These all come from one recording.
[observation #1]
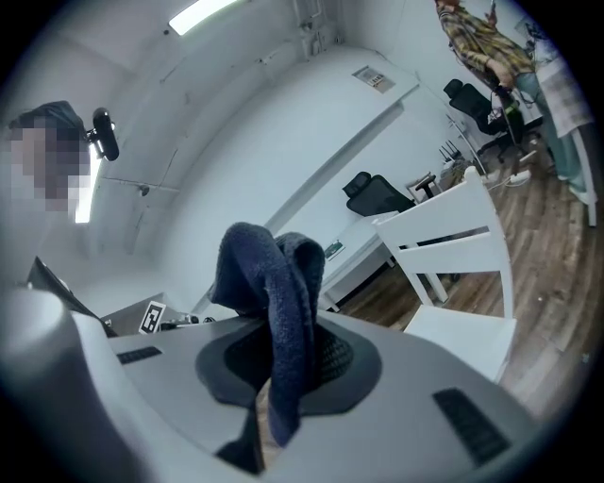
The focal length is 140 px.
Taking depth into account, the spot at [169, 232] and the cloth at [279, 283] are 3.00 metres apart.
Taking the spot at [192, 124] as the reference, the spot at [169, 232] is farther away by 0.77 metres.
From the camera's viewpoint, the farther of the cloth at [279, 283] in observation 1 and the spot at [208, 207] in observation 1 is the spot at [208, 207] in observation 1.
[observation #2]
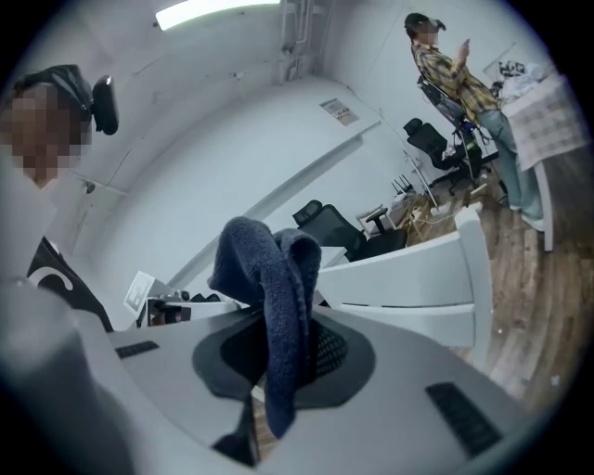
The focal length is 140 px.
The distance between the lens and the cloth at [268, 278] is 0.06 metres.
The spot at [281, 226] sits 1.63 metres from the camera.
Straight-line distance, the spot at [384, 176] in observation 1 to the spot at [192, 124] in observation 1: 2.53 metres.
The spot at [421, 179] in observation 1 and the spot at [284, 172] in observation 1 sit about 1.41 metres from each other.
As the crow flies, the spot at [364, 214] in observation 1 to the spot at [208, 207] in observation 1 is 2.01 metres.
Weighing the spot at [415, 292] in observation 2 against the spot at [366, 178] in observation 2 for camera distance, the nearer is the spot at [415, 292] in observation 2.
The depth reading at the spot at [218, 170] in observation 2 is 1.47 metres.
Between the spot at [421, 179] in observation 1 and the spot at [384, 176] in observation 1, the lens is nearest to the spot at [421, 179] in observation 1.
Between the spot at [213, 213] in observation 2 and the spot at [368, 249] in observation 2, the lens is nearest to the spot at [368, 249] in observation 2.
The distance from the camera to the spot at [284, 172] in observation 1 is 1.60 metres.
